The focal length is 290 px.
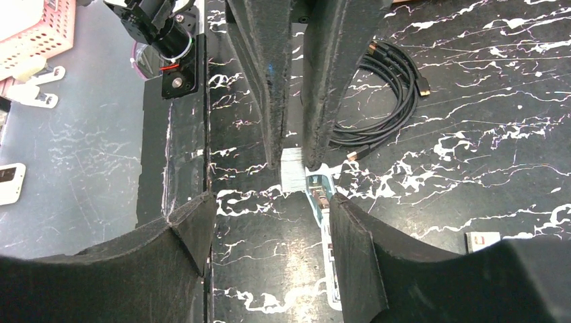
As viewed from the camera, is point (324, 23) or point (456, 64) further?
point (456, 64)

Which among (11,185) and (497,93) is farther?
(11,185)

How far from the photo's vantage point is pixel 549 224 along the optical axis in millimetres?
301

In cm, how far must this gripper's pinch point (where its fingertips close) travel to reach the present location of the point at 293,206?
24.2

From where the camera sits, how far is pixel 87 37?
0.653 meters

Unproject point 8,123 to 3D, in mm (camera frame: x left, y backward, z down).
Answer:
(618, -644, -91)

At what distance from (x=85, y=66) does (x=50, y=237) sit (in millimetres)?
361

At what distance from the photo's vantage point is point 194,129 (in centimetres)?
47.6

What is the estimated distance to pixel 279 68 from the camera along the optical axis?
10.8cm

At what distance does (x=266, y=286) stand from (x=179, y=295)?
0.954ft

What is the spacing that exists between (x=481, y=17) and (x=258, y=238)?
0.423m

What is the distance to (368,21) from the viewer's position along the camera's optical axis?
10.1 centimetres

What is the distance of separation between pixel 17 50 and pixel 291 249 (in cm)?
72.1

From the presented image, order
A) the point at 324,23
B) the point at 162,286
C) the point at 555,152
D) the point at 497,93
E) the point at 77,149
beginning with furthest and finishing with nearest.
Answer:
1. the point at 77,149
2. the point at 497,93
3. the point at 555,152
4. the point at 324,23
5. the point at 162,286

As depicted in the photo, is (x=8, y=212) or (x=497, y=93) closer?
(x=497, y=93)

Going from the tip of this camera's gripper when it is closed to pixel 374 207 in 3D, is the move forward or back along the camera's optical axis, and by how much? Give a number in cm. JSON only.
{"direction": "forward", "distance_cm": 20.8}

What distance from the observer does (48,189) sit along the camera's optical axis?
0.539 metres

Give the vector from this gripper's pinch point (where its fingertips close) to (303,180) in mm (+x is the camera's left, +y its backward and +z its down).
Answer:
(-16, 6, -10)

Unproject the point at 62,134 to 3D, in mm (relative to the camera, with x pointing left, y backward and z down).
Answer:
(444, -574, -59)

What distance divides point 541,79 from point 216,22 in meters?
0.503

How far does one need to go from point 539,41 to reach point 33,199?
841 millimetres

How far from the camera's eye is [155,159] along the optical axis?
0.481 meters

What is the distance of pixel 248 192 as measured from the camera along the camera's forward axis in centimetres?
41.3

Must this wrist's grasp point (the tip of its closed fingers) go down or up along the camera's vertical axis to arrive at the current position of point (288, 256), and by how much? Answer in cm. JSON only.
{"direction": "down", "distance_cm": 9.9}

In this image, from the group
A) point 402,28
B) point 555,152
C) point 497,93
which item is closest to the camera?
point 555,152

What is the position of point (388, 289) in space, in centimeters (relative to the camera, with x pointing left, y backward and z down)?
(-2.3, -6.6, 2.8)

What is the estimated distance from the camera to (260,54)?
10.4cm
